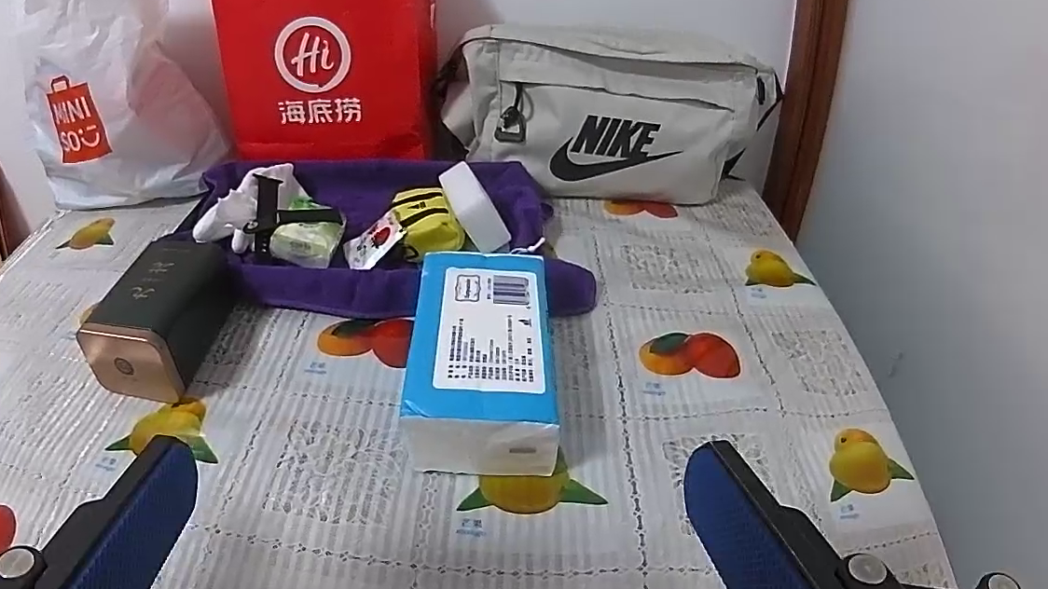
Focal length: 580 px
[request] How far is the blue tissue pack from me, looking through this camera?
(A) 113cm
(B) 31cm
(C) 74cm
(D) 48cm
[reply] (B)
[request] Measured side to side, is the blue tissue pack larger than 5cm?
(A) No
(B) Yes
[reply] (B)
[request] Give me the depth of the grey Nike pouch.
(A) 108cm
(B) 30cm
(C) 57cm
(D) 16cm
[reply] (C)
